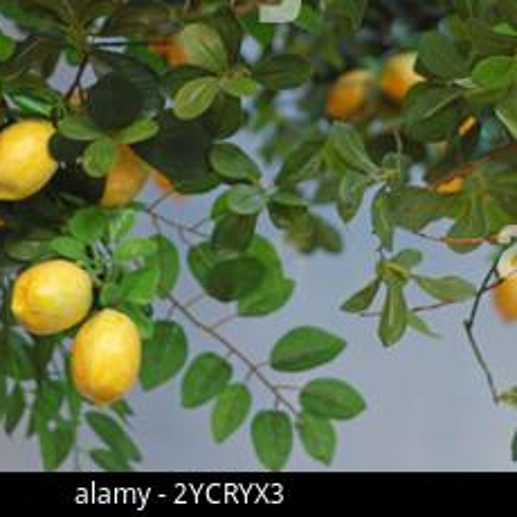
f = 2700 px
- How broad is the yellow lemon at 106,358 (meters)? Number only.
= 0.05
